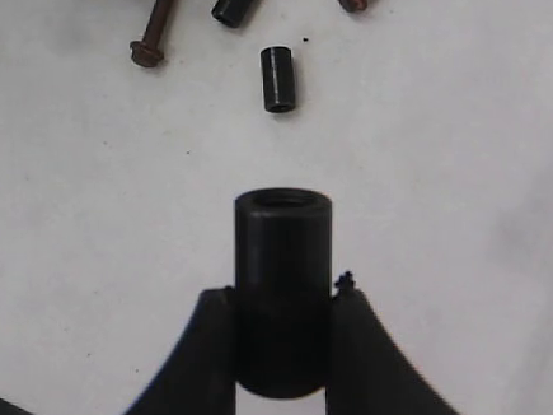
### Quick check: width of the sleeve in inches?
0.7 inches

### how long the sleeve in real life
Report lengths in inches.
1.4 inches

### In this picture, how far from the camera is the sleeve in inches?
4.2 inches

